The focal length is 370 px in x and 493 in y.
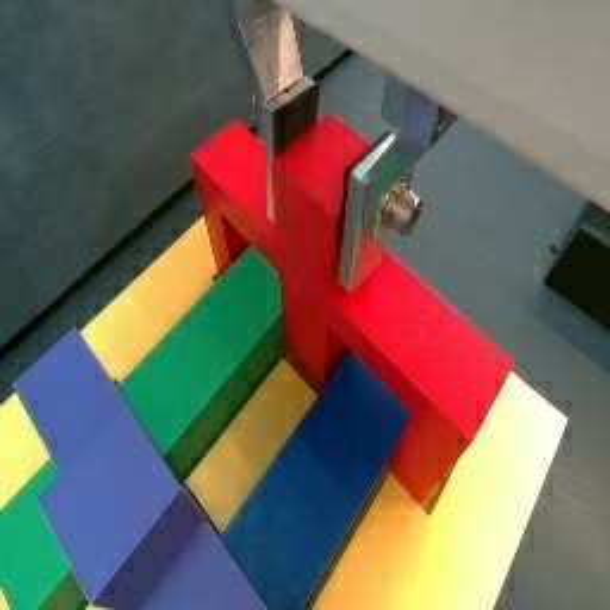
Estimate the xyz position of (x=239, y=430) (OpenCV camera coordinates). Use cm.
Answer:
(-3.0, 4.8, 19.4)

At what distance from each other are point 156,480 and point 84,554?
0.074 feet

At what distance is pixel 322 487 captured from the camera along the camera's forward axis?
0.153 meters

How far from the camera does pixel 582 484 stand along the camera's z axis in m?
0.231

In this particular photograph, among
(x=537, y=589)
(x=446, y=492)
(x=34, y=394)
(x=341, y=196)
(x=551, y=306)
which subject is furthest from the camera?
(x=551, y=306)

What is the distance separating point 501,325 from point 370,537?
17.8 cm

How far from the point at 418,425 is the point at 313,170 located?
3.19 inches

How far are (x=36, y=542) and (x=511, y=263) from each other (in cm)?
33.5

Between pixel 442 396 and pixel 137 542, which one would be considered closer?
pixel 137 542

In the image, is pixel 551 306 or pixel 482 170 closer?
pixel 551 306

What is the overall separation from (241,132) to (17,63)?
20.0cm

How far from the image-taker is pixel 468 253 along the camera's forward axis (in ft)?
1.019

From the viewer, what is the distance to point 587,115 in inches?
2.13

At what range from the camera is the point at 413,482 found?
16.9 centimetres

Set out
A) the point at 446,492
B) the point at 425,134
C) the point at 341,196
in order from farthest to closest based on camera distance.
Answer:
1. the point at 446,492
2. the point at 341,196
3. the point at 425,134

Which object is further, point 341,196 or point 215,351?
point 215,351

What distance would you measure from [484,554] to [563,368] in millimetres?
154

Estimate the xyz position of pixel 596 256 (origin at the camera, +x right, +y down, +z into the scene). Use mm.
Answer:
(209, -27, 258)

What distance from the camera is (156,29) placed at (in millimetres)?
316

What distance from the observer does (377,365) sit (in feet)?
0.466

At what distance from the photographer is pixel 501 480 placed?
18.0 centimetres

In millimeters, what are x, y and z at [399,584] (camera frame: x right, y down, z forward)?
(44, 91, 162)

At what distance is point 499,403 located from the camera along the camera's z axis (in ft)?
0.646
